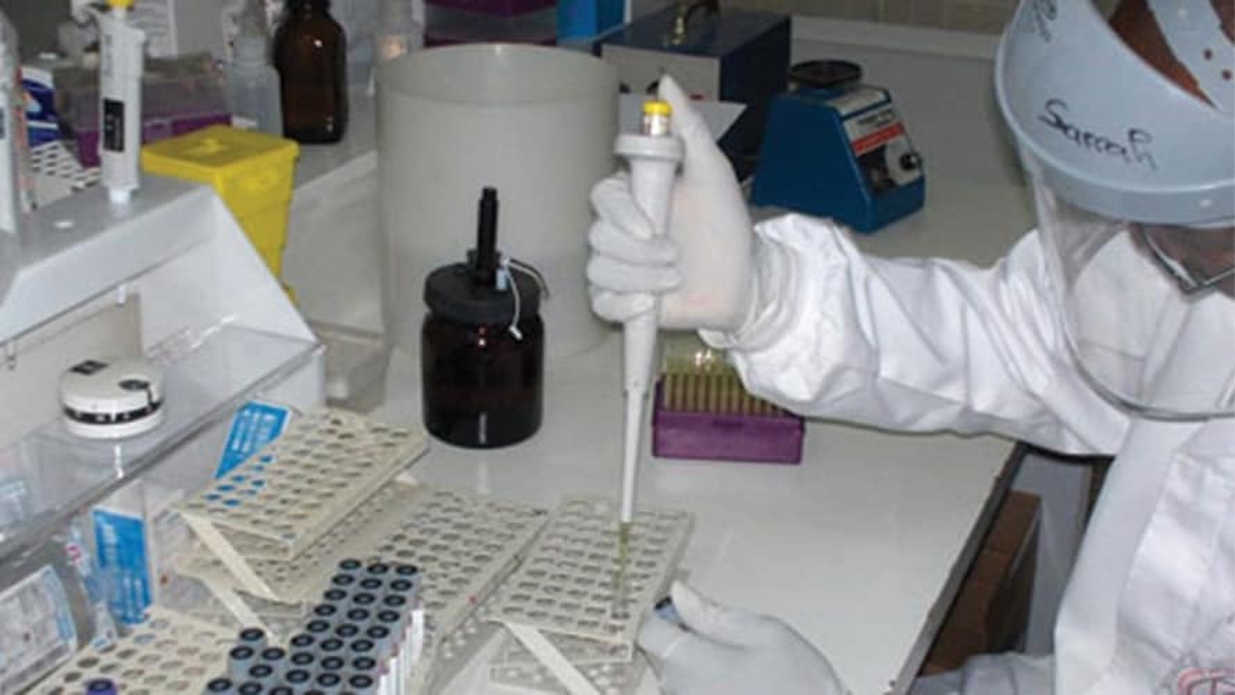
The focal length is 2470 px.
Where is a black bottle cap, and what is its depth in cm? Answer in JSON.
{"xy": [481, 280], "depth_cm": 199.4}
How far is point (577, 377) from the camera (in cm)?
219.4
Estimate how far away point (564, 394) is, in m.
2.162
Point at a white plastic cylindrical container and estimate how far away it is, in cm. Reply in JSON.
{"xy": [498, 149], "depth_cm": 210.3}
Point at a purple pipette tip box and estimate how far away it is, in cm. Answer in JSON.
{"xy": [725, 435], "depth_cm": 204.7}
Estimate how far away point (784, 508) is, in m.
1.991
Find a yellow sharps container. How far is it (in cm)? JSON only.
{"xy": [236, 178], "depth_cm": 189.1}
